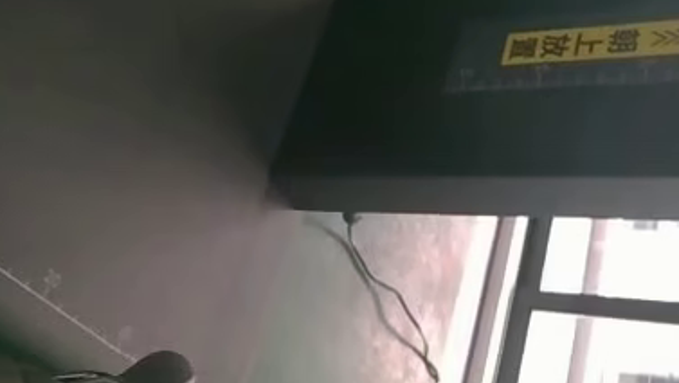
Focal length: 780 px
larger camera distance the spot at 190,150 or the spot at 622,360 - The spot at 622,360
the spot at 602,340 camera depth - 327.2 cm
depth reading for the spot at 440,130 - 40.5 cm
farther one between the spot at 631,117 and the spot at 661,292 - The spot at 661,292
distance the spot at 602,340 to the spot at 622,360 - 11.3 cm
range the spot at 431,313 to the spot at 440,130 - 36.2 cm
